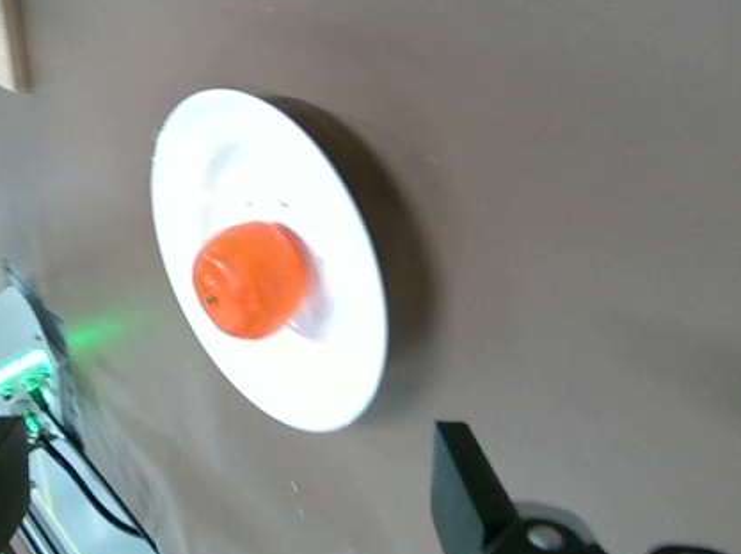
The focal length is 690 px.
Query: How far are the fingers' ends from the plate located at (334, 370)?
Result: 24.4 cm
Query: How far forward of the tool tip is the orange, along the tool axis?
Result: 22.6 cm
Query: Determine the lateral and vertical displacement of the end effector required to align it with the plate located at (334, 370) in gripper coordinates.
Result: 4.4 cm to the right, 7.4 cm down
